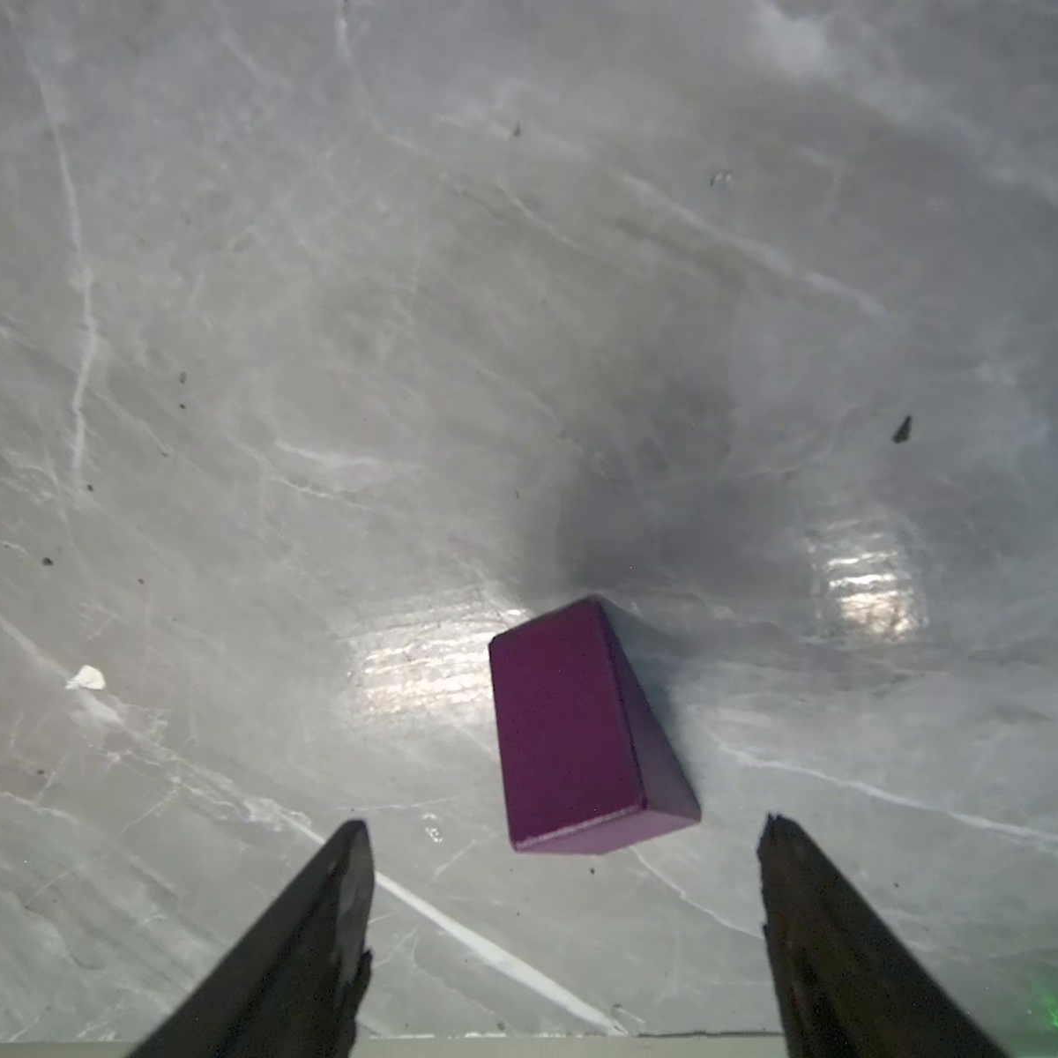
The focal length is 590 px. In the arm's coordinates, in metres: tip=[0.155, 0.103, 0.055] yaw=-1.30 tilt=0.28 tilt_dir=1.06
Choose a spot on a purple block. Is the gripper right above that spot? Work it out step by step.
Purple block: pixel (596, 784)
Where the gripper would land: (583, 764)
Offset right in the image ≈ 0.002 m
Offset up in the image ≈ -0.003 m
Image right, in the arm's axes = (cos(yaw), sin(yaw)) = (cos(-1.30), sin(-1.30)) = (0.267, -0.964)
Image up, in the arm's axes = (-sin(yaw), cos(yaw)) = (0.964, 0.267)
Move = offset right × image right + offset up × image up = 0.002 × (0.267, -0.964) + (-0.003) × (0.964, 0.267) = (-0.002, -0.003) m
Goal = tip + move = (0.155, 0.103) + (-0.002, -0.003) = (0.153, 0.100) m
Distance to move = √((-0.002)² + (-0.003)²) = 0.004 m
Lined up (within 0.02 m)? 0.004 < 0.02, so yes
